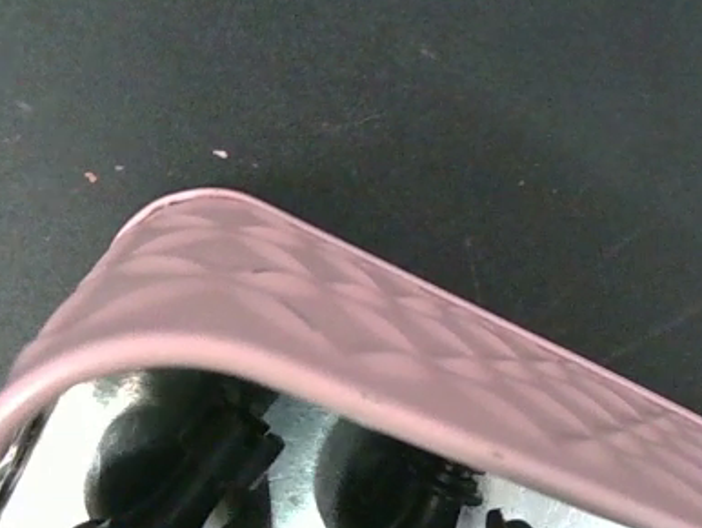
**Question:** In this picture, how far from the camera is pixel (531, 501) in inches? Reply in plain English.
**Answer:** Pixel (531, 501) sits 4.0 inches from the camera.

**Question:** What is the depth value of pixel (682, 252) in inches? Reply in plain English.
**Answer:** The camera's distance to pixel (682, 252) comes out to 3.8 inches.

**Question:** camera to pixel (80, 42) distance pls
[inches] Reply in plain English.
**Answer:** The camera sees pixel (80, 42) at a depth of 3.2 inches.

**Question:** Compute the depth of pixel (106, 476) in camera coordinates. [inches] Reply in plain English.
**Answer:** Measured from the camera, pixel (106, 476) is 3.5 inches away.

**Question:** What depth would a depth sensor at the camera report for pixel (431, 217) in inches? Reply in plain English.
**Answer:** Pixel (431, 217) is at a depth of 3.6 inches.

